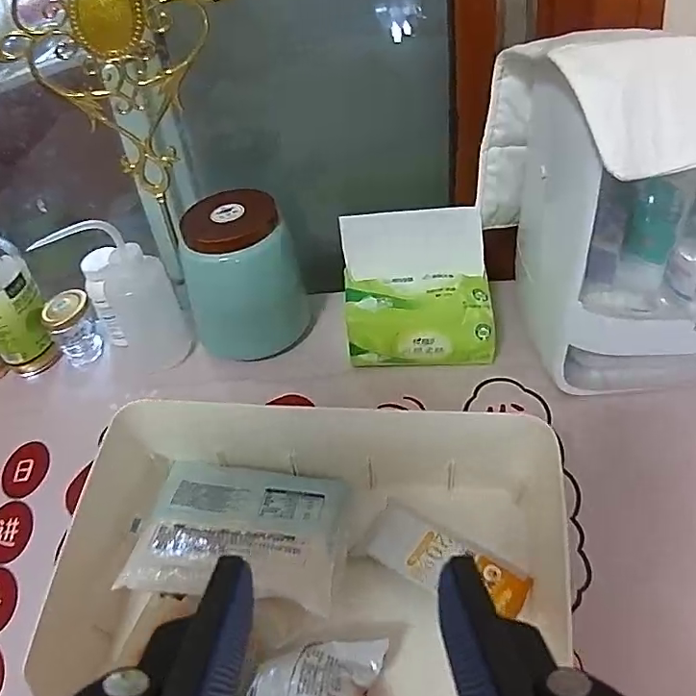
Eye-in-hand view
Compared to the green packet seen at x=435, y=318, is the white bin seen at x=484, y=475 down or up on screen? -> Down
Is the green packet less than 100 millimetres wide from edge to edge? (Y/N) -> Y
